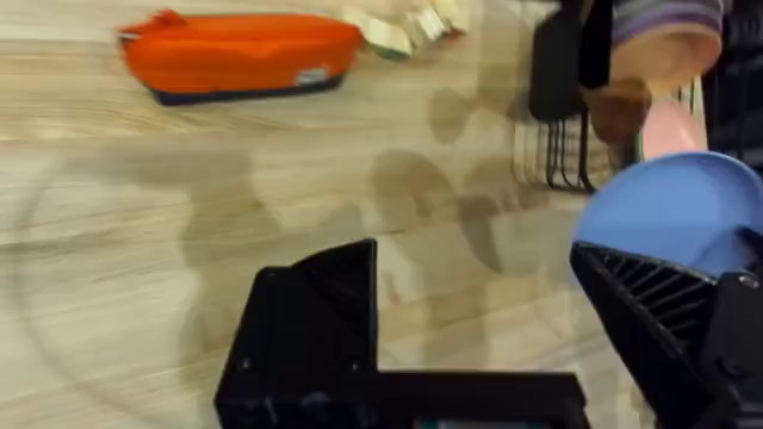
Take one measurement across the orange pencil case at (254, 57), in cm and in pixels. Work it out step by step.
True size ≈ 21.8 cm
Endpoints: (125, 57), (353, 57)
Size in the image = 353 - 125 = 228 px
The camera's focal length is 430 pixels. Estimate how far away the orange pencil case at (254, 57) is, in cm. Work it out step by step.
Depth = focal length · true size / size in the image = 430 · 21.8 / 228 = 41.1 cm
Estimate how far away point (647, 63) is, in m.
0.670
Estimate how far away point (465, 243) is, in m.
0.610
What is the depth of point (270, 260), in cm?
49.1
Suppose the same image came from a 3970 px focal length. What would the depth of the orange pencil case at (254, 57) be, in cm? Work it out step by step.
Depth = focal length · true size / size in the image = 3970 · 21.8 / 228 = 379.6 cm
